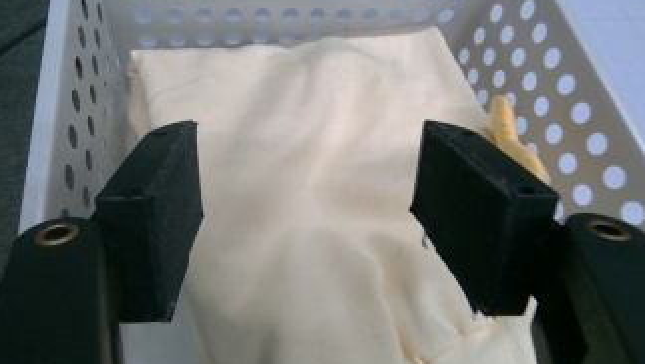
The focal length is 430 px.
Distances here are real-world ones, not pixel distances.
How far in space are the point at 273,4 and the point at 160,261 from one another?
0.561 feet

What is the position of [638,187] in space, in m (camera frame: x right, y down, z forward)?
(0.114, 0.002, 0.166)

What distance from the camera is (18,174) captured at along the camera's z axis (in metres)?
0.824

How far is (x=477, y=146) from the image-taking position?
0.099m

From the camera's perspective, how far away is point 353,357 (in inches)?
5.33

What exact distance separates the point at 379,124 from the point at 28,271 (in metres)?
0.161

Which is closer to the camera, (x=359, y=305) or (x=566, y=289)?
(x=566, y=289)

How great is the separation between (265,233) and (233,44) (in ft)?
0.397

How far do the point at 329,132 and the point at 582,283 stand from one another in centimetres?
13.4

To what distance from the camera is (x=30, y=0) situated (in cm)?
101.4

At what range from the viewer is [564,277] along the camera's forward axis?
0.076 m

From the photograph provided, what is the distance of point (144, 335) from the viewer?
174 millimetres

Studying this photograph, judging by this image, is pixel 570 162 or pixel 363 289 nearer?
pixel 363 289

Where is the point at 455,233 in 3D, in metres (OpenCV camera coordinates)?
(0.029, 0.012, 0.099)

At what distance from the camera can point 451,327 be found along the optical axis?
15.1 cm

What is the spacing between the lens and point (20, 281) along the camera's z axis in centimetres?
6.0

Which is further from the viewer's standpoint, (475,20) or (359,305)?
(475,20)
